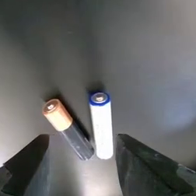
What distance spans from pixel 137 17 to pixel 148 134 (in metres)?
0.074

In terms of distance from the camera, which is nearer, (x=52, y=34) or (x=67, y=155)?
(x=52, y=34)

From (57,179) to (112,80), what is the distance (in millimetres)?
85

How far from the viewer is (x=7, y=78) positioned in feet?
0.372

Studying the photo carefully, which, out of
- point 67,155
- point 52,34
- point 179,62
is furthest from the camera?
point 67,155

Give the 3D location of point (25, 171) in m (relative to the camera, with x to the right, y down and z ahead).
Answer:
(-0.021, 0.021, 0.069)

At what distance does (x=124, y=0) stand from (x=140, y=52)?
26mm

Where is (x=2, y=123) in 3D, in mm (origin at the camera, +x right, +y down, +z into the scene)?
(-52, 14, 129)

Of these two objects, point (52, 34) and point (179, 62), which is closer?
point (52, 34)

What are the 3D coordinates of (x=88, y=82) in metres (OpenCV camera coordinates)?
(-0.005, -0.008, 0.124)

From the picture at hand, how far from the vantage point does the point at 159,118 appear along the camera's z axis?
150mm

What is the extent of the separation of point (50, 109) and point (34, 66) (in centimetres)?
2.2

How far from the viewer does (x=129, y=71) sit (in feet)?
0.411

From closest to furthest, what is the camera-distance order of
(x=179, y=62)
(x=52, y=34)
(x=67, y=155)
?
(x=52, y=34)
(x=179, y=62)
(x=67, y=155)

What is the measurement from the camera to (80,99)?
0.130 m

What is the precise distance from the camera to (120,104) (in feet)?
0.451

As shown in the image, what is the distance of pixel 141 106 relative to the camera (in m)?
0.142

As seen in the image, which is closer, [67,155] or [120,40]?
[120,40]

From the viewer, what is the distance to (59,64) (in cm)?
11.5

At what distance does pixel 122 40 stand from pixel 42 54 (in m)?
0.036

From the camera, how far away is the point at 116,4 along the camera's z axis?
0.104 meters

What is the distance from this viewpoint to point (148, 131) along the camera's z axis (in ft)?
0.511
